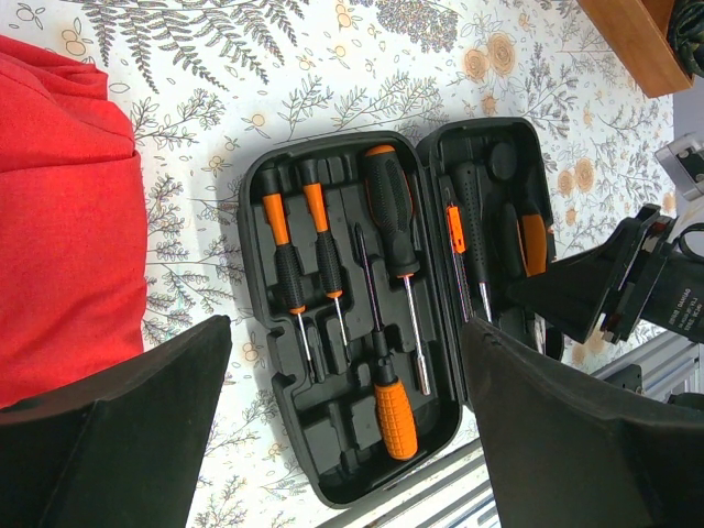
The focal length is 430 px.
Which of the image's two halves, right or left, should you print if you want the part of the red cloth located at (72, 197) in the print?

left

If the image were flipped top to bottom before planning, on which side, right or left, would the red cloth located at (72, 197) appear?

left

